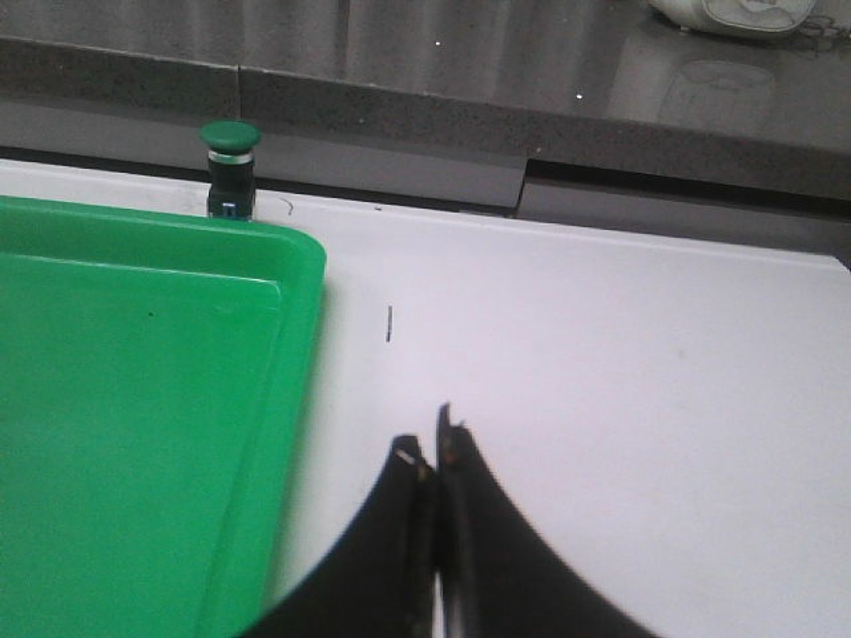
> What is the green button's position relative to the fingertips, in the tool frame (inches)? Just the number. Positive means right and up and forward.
(-5.1, 1.0, 12.9)
